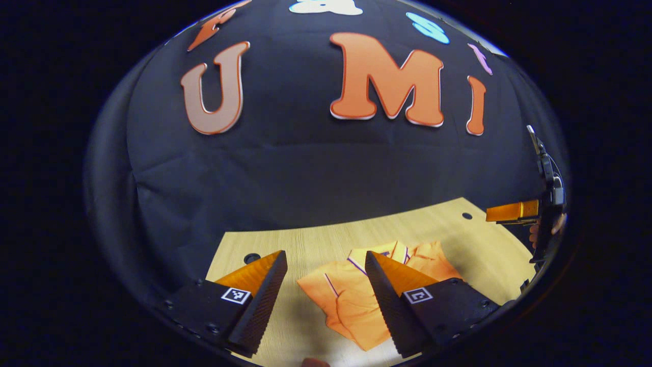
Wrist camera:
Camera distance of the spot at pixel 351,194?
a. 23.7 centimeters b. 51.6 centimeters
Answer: b
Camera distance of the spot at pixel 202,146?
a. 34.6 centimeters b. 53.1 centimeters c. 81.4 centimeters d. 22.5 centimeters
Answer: a
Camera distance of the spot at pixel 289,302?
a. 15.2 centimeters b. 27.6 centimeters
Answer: b
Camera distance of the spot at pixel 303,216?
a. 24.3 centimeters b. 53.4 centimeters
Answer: b
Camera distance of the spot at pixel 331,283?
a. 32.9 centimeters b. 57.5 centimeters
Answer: a
